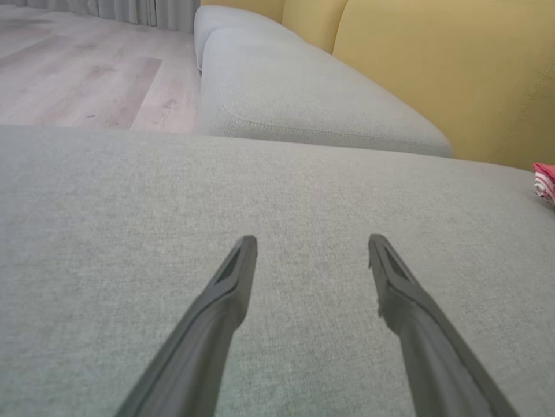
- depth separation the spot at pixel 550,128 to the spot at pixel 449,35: 160 mm.
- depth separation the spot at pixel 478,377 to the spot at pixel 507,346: 94 mm.
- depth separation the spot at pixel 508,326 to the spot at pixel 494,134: 443 mm.
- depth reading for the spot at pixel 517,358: 140 mm.
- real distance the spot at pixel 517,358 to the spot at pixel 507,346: 7 mm.
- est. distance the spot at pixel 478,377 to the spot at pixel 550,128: 794 mm.
